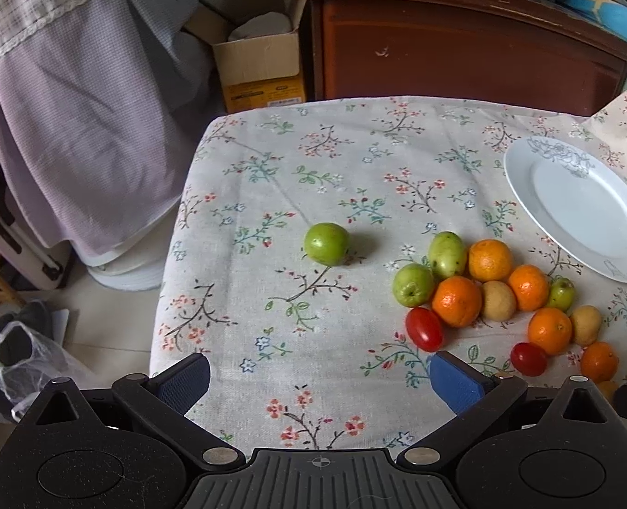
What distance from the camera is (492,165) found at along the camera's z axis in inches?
12.17

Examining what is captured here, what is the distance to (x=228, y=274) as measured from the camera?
23.8cm

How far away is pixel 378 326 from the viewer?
210 millimetres

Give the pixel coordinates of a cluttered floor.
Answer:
[21, 346]

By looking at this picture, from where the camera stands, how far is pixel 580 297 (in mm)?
211

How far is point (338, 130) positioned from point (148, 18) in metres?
0.295

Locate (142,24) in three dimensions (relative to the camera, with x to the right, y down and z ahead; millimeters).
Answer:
(-219, -298, 329)

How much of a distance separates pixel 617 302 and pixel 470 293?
15.9cm

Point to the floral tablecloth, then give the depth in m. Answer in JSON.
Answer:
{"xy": [321, 184], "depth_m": 0.296}

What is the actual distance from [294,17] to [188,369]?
60.3cm

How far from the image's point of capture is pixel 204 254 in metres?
0.248

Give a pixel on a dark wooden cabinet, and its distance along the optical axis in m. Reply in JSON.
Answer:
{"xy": [460, 46], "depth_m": 0.312}

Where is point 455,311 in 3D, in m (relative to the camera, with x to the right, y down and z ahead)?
(0.085, 0.034, 0.192)

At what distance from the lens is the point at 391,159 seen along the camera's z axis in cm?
31.5

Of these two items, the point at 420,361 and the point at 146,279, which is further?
the point at 146,279

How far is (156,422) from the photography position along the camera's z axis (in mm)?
69

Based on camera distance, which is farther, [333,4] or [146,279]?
[146,279]

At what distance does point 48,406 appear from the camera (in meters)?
0.065

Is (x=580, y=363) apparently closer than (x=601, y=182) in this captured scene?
Yes

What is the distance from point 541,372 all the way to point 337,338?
133mm

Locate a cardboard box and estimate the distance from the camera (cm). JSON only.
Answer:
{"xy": [258, 69], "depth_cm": 44.8}
